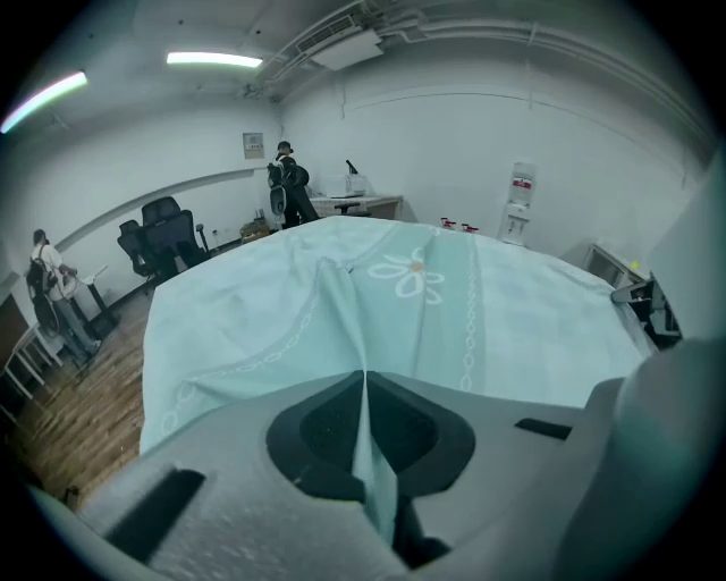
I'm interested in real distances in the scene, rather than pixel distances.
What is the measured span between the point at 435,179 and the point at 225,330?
2.485 m

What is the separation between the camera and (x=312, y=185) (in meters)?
3.008

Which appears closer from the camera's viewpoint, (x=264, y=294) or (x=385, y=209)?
(x=264, y=294)

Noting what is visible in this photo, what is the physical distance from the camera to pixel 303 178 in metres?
1.059

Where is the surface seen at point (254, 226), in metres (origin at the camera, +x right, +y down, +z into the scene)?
(-2.200, -1.255, 3.064)

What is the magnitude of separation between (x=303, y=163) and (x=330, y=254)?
3.583m

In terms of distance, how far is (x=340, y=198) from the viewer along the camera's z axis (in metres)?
1.833

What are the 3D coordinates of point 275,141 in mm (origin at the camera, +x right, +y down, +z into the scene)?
(-1839, -3098, 2725)

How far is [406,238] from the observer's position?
47.0cm

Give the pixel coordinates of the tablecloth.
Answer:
[373, 339]

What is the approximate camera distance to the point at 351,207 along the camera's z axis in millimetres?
1561

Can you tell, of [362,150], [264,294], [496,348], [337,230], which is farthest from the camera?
[362,150]

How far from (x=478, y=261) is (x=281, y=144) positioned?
3.043 m

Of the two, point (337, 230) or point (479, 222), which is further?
point (479, 222)

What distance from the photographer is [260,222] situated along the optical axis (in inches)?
124.27

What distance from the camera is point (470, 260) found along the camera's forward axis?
358 millimetres

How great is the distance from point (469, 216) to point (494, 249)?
1.913 m

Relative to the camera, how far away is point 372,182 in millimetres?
2366
